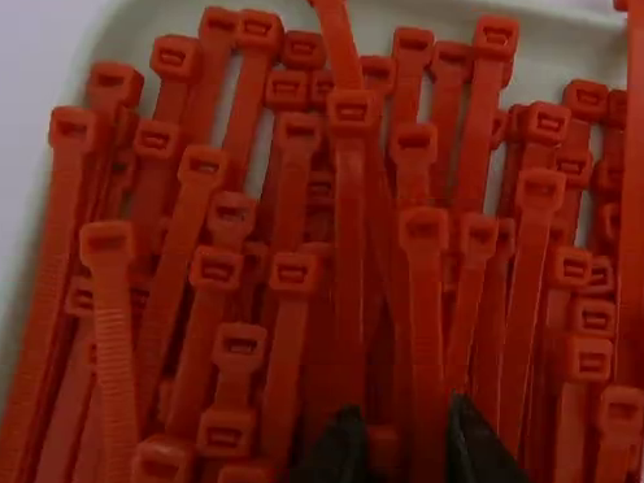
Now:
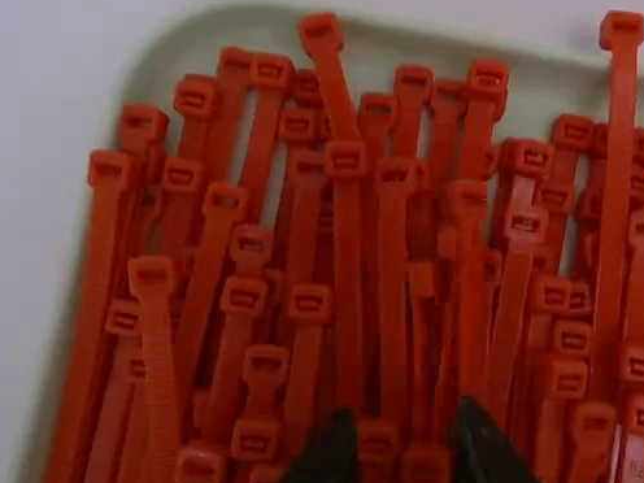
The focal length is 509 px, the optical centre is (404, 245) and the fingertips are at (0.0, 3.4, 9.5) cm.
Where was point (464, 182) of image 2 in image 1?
[470, 149]
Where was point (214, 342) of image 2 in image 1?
[184, 322]
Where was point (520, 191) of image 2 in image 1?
[533, 158]
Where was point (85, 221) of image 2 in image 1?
[43, 188]
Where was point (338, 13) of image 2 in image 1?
out of view
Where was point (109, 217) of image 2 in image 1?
[71, 182]
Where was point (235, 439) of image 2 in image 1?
[201, 432]
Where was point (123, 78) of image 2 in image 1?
[95, 32]
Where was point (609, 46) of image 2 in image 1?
[624, 5]
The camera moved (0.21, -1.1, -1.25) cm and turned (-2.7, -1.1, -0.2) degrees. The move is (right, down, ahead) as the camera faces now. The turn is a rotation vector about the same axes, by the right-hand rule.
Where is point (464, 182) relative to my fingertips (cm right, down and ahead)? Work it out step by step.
Same point in image 1: (470, 149)
Lens distortion: small
Corrected for the turn = (470, 149) rotated by (2.7, 1.1, 0.2) degrees = (481, 124)
Disparity in y = 124 − 182 = -58 px
Pixels from centre = 124 − 245 = -121 px
Depth = (focal length × move down − pixels from centre × move ahead) ÷ disparity = (509 × (-1.1) − (-121) × (-1.25)) ÷ (-58) = (-559.9 − 151.25) ÷ (-58) = -711.15 ÷ (-58) = 12.3 cm
Right of the camera = (x − centre x) × depth ÷ focal length = (464 − 404) × 12.3 ÷ 509 = 1.4 cm
Down from the camera = (y − centre y) × depth ÷ focal length = (182 − 245) × 12.3 ÷ 509 = -1.5 cm
From the fingertips = (right, down, depth) − fingertips = (1.4, -1.5, 12.3) − (0.0, 3.4, 9.5) = (1.4, -4.9, 2.8) cm
If I closed now, would that point be between the fingertips? no
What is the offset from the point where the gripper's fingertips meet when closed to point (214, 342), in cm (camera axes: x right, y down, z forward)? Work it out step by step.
Same point in image 1: (184, 322)
Lens distortion: small
Corrected for the turn = (184, 322) rotated by (2.7, 1.1, 0.2) degrees = (197, 296)
Disparity in y = 296 − 342 = -46 px
Pixels from centre = 296 − 245 = 51 px
Depth = (focal length × move down − pixels from centre × move ahead) ÷ disparity = (509 × (-1.1) − 51 × (-1.25)) ÷ (-46) = (-559.9 − (-63.75)) ÷ (-46) = -496.15 ÷ (-46) = 10.8 cm
Right of the camera = (x − centre x) × depth ÷ focal length = (214 − 404) × 10.8 ÷ 509 = -4.0 cm
Down from the camera = (y − centre y) × depth ÷ focal length = (342 − 245) × 10.8 ÷ 509 = 2.1 cm
From the fingertips = (right, down, depth) − fingertips = (-4.0, 2.1, 10.8) − (0.0, 3.4, 9.5) = (-4.0, -1.3, 1.3) cm
If I closed now, would that point be between the fingertips? no
